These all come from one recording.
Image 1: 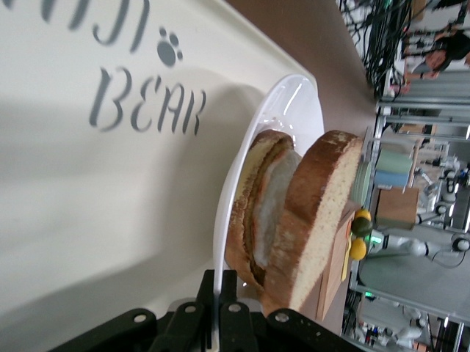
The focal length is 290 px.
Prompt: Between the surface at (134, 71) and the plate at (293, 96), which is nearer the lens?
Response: the surface at (134, 71)

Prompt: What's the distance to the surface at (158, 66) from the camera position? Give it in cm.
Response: about 15.2 centimeters

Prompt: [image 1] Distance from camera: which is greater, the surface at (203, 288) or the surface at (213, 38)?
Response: the surface at (213, 38)

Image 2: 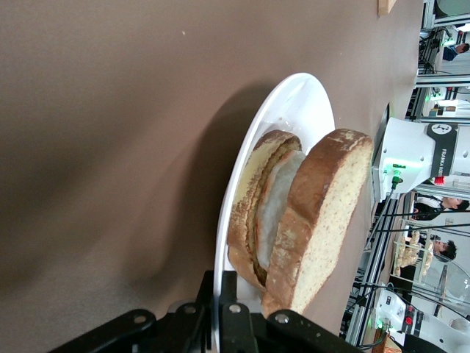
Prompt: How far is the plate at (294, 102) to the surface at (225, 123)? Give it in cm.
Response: about 5.7 centimeters

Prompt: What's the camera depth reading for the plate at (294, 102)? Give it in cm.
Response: about 21.0 centimeters

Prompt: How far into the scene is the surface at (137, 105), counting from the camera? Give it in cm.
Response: about 13.4 centimeters

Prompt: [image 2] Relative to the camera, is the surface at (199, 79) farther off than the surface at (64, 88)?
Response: yes

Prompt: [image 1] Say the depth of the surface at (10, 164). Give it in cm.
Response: about 10.4 centimeters

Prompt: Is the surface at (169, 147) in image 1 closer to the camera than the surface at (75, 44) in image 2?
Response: no

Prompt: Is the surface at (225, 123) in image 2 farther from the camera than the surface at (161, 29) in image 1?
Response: yes

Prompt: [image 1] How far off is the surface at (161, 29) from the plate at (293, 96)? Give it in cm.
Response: about 10.1 centimeters

